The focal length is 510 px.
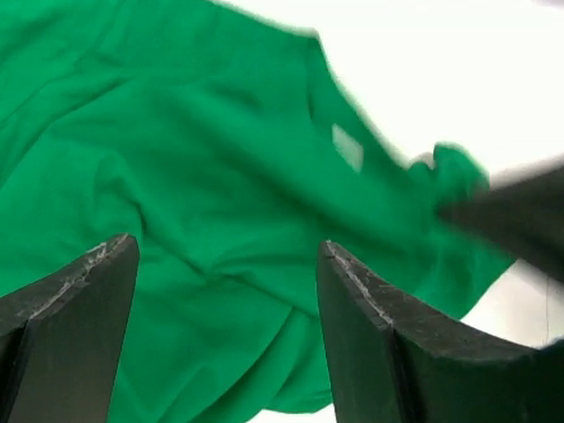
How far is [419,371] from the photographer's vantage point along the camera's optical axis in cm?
6.3

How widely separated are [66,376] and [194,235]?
0.22m

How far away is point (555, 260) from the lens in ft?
0.87

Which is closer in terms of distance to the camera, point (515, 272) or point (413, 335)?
point (413, 335)

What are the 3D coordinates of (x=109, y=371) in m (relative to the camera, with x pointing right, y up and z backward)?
(-0.043, -0.040, -0.124)

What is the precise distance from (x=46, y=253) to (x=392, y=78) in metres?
0.33

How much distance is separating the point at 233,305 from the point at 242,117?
4.95 inches

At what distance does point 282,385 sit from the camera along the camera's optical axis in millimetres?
327

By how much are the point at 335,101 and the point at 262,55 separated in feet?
0.22

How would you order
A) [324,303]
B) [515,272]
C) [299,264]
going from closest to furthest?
[324,303] → [299,264] → [515,272]

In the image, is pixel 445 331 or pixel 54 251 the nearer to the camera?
pixel 445 331

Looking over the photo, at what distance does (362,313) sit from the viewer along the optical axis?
0.09 meters

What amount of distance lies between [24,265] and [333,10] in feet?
1.09

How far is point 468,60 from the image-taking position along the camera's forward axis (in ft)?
1.67

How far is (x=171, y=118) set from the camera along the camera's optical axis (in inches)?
12.32

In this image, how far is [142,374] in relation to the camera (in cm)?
26.5

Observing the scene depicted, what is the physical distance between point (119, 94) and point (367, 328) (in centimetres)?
25.7

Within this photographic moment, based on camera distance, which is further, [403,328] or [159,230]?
[159,230]

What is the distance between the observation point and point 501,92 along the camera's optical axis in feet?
1.71

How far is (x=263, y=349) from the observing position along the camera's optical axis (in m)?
0.32

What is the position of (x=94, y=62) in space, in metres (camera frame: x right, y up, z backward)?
(-0.118, 0.094, -0.305)

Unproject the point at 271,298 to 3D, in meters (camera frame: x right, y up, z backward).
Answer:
(-0.008, -0.056, -0.330)

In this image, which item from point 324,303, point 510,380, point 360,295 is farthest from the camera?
point 324,303
